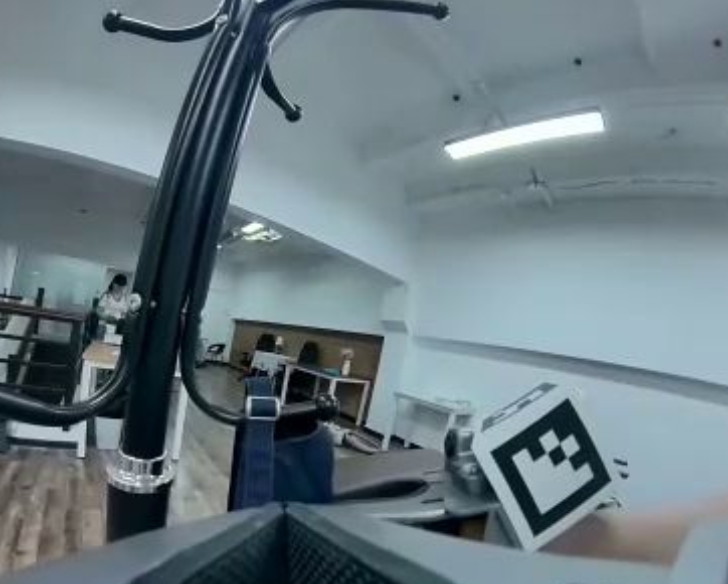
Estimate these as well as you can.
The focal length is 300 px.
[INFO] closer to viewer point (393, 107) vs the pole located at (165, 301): pole located at (165, 301)
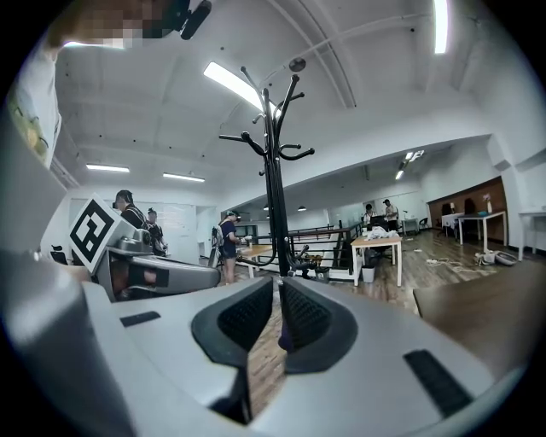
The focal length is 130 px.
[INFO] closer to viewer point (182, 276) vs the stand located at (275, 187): point (182, 276)
